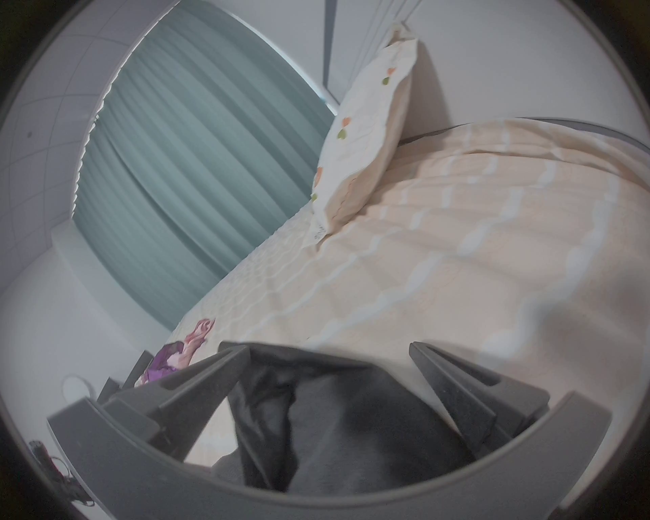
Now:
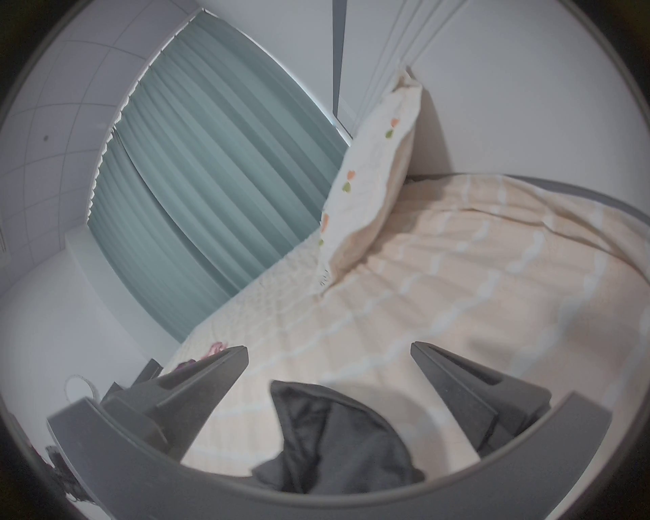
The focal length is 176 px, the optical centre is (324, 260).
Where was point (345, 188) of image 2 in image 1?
[340, 135]
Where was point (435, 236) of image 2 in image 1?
[440, 177]
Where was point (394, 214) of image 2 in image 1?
[392, 168]
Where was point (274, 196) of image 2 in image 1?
[262, 173]
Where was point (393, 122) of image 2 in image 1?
[390, 70]
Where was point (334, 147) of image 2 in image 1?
[323, 121]
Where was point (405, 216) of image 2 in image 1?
[405, 168]
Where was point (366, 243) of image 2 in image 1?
[364, 193]
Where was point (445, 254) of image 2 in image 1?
[455, 187]
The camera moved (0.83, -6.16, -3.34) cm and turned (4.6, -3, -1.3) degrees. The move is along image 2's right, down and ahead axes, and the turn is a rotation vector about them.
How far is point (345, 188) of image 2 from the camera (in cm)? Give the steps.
In image 1: (340, 135)
Lens distortion: too large to triangulate
Depth ≈ 32.4 cm
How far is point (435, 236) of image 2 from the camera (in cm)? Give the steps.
In image 1: (440, 177)
Lens distortion: too large to triangulate
Depth ≈ 24.2 cm
